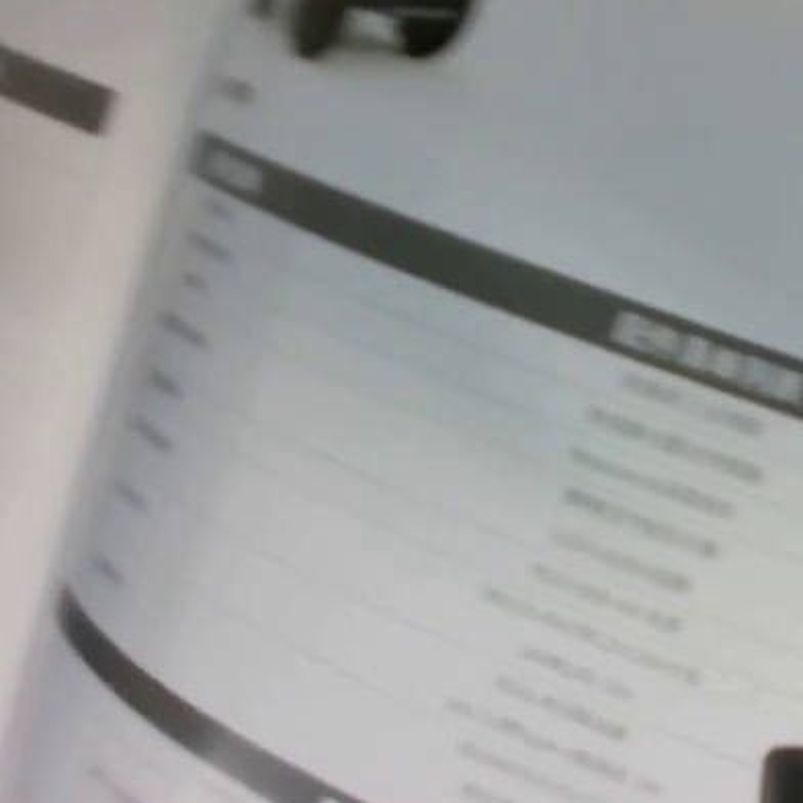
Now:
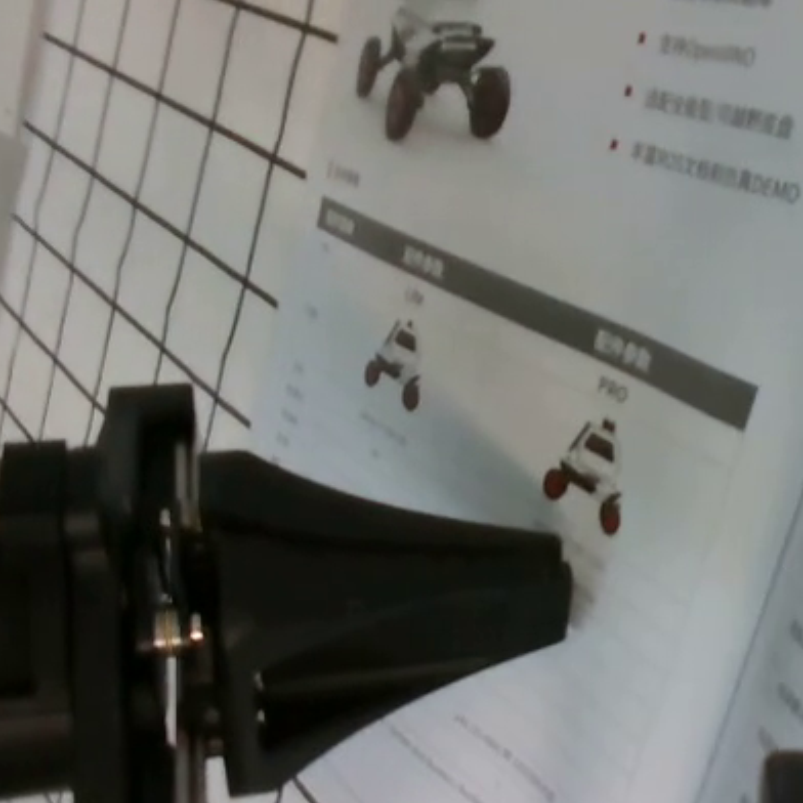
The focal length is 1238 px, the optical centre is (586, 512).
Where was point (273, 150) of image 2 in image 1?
out of view
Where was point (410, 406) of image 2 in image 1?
out of view
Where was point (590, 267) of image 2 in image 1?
out of view
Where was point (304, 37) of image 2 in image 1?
out of view
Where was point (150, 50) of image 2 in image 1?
out of view
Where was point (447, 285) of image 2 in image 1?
out of view
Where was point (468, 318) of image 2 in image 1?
out of view
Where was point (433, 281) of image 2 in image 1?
out of view
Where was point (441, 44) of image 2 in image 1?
out of view
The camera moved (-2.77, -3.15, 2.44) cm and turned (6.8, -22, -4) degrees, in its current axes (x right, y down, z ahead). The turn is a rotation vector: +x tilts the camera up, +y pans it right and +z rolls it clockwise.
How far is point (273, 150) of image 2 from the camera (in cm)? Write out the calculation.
In image 1: out of view, so can't triangulate
Estimated depth ≈ 38.1 cm
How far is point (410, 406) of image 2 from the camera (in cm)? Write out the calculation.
In image 1: out of view, so can't triangulate
Estimated depth ≈ 31.8 cm
